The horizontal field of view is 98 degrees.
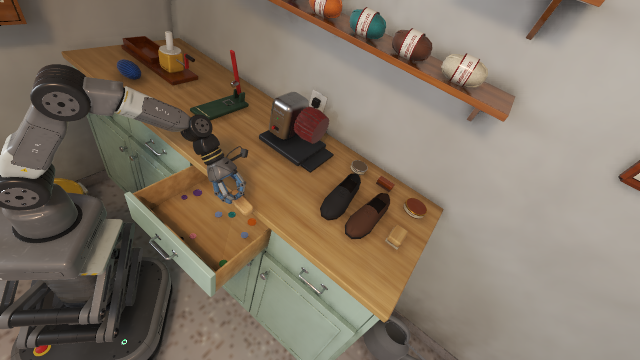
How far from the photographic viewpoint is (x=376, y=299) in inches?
31.46

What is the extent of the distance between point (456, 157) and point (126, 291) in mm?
1459

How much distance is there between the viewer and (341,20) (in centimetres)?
95.3

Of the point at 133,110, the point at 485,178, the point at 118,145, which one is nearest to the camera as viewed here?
the point at 133,110

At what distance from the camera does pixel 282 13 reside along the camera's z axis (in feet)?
3.88

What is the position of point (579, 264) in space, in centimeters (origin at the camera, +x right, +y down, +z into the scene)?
(89.6, 29.2, 96.6)

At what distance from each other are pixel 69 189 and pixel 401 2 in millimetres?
1837

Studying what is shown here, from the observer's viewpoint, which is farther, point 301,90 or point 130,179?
point 130,179

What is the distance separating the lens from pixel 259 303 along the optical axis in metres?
1.25

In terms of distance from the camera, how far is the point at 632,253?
865mm

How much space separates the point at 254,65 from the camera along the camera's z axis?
1.41 metres

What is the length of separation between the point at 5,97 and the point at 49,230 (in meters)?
0.98

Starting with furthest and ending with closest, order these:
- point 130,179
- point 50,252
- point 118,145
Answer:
point 130,179
point 118,145
point 50,252

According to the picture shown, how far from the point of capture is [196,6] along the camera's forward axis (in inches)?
57.17

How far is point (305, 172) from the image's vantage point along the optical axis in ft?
3.61

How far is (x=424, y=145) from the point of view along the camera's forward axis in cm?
109.0

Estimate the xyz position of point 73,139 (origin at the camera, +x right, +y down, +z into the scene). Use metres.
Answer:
(-1.372, -0.225, 1.557)

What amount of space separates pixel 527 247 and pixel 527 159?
0.36 metres

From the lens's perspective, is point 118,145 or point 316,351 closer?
point 316,351

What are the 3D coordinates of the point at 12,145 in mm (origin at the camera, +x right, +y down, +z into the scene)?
(-646, -72, 588)

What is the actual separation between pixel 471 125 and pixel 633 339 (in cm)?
94.0

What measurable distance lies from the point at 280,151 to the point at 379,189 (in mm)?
430

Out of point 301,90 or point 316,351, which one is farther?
point 301,90
